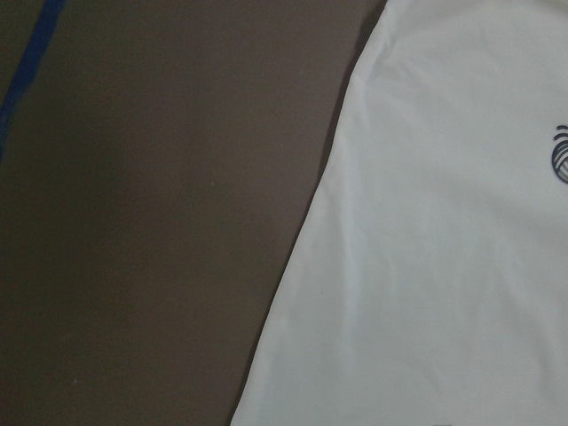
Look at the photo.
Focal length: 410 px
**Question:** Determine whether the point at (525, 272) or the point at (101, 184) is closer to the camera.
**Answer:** point at (101, 184)

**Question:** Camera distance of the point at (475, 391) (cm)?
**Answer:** 23.7

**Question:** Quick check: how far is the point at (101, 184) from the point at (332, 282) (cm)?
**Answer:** 13.5

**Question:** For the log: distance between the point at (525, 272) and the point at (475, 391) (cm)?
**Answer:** 7.8

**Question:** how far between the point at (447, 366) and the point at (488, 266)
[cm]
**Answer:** 6.4

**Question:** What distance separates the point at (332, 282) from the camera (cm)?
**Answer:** 23.3

